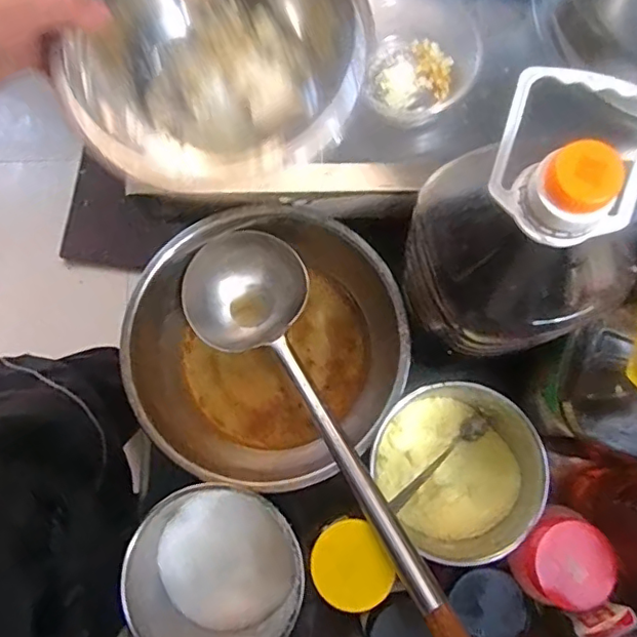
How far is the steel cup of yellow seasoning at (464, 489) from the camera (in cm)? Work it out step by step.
Endpoints: (459, 381), (459, 567)
Real span ≈ 17.8 cm
Span in the image = 567 - 381 = 186 px
Focal length ≈ 580 px
Distance from the camera = focal length * real span / span in the image = 580 * 17.8 / 186 = 55.5 cm
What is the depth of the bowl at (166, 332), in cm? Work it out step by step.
Endpoints: (118, 348), (410, 348)
Real span ≈ 30.2 cm
Span in the image = 410 - 118 = 292 px
Distance from the camera = focal length * real span / span in the image = 580 * 30.2 / 292 = 60.0 cm
